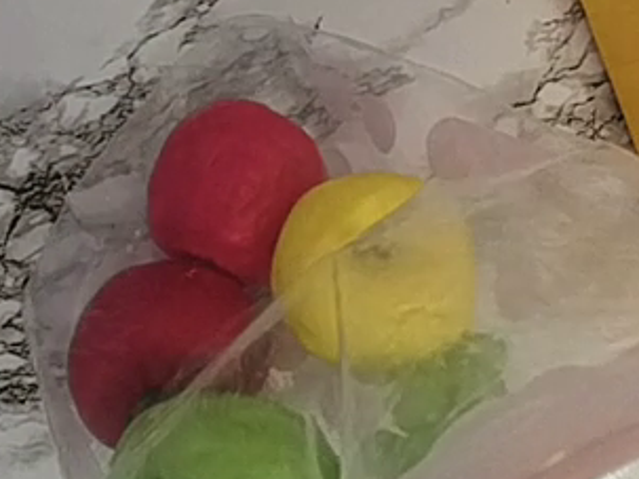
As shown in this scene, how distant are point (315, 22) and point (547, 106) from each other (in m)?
0.134

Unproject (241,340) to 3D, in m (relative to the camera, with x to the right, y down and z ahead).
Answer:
(-0.027, 0.035, 0.243)

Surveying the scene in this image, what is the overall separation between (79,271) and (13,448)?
89 millimetres

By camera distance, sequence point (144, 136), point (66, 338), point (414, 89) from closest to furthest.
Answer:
point (66, 338)
point (144, 136)
point (414, 89)

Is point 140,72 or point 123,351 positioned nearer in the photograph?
point 123,351

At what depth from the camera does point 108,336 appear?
248 mm

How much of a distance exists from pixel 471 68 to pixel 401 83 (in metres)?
0.042

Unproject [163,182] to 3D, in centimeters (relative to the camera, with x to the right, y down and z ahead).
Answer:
(-6.1, -2.2, 27.5)

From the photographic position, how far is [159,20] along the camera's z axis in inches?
13.51

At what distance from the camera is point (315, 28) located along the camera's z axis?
35.7 cm

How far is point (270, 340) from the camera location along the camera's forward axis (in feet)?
0.782

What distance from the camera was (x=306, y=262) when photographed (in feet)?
0.791

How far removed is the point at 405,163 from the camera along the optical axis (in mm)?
343

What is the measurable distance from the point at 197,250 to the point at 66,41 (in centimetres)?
14.6

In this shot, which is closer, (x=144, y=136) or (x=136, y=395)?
(x=136, y=395)

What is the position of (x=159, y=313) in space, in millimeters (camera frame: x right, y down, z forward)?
(-57, 26, 249)

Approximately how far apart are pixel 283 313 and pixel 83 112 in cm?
16.2

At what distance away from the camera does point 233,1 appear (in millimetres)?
351

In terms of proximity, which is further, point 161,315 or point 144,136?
point 144,136

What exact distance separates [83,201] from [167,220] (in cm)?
7.4

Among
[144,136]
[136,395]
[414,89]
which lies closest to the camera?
[136,395]

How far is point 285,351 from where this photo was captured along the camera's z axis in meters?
0.234

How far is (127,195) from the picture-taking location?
32.8cm
